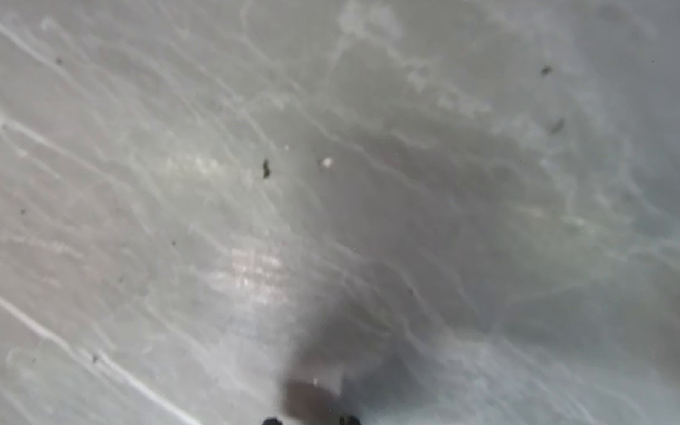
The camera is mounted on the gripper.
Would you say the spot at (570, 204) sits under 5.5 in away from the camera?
yes
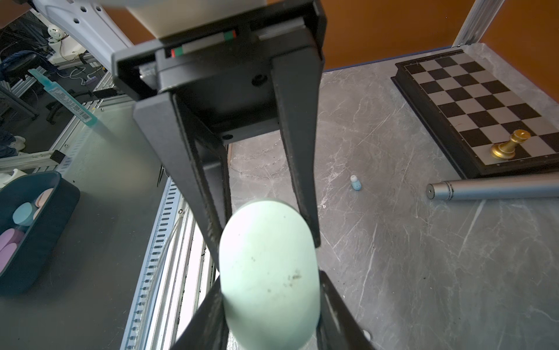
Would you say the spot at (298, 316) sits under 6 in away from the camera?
yes
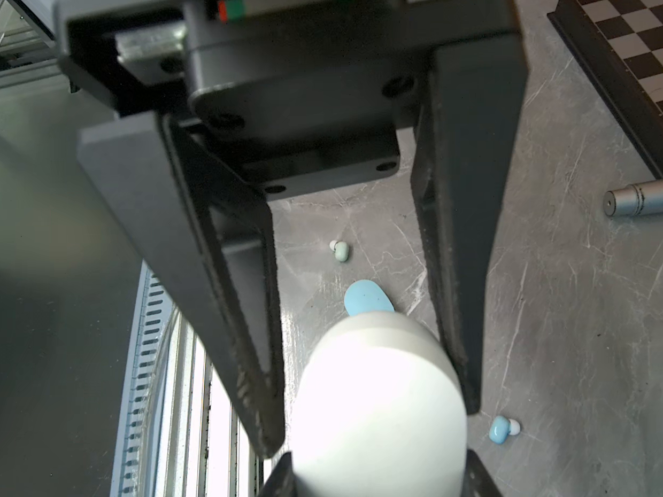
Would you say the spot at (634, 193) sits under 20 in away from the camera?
yes
